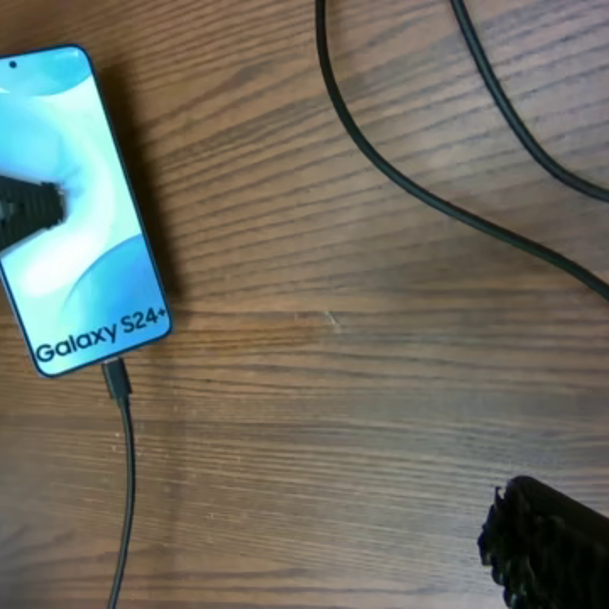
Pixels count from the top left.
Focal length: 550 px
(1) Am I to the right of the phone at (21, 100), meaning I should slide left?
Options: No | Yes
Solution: Yes
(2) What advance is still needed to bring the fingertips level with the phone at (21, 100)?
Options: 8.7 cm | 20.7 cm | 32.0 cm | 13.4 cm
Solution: 20.7 cm
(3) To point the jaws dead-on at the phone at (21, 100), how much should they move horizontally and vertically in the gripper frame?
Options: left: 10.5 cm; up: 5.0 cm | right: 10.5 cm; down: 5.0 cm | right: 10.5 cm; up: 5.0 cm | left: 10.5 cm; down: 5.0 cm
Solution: left: 10.5 cm; up: 5.0 cm
